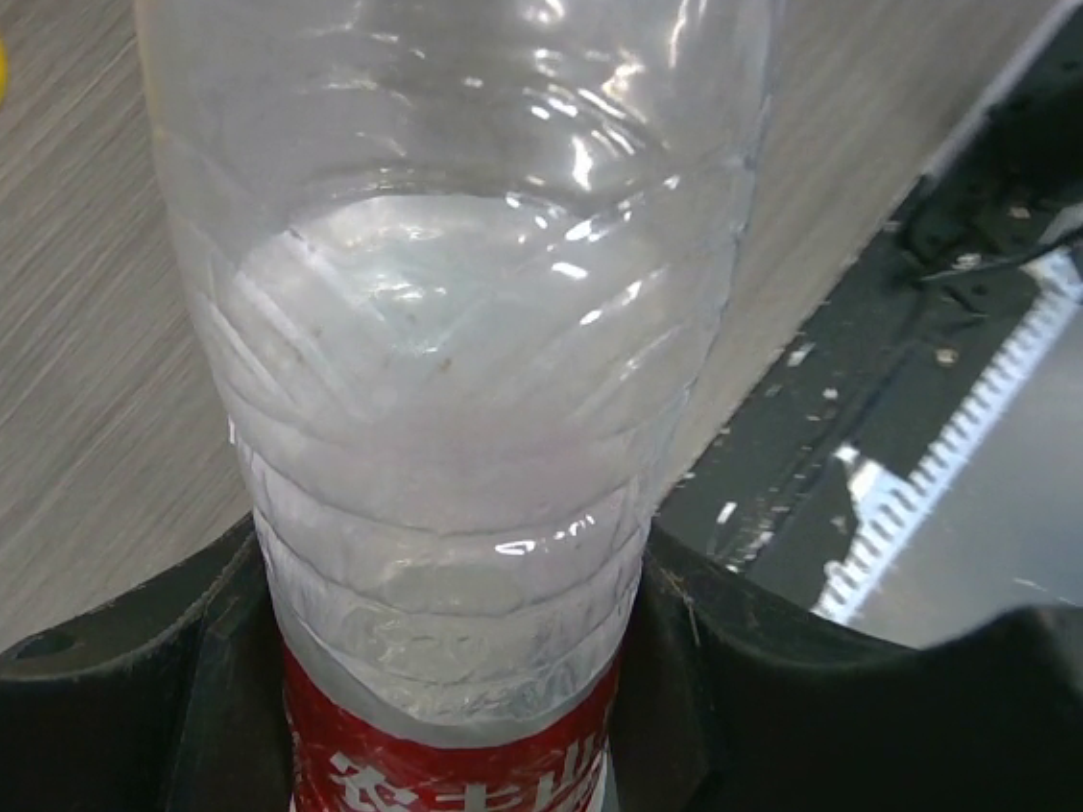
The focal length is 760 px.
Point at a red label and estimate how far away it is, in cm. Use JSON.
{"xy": [385, 799], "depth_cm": 9.6}
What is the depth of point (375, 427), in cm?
7.9
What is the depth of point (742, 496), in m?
0.396
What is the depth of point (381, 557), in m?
0.085
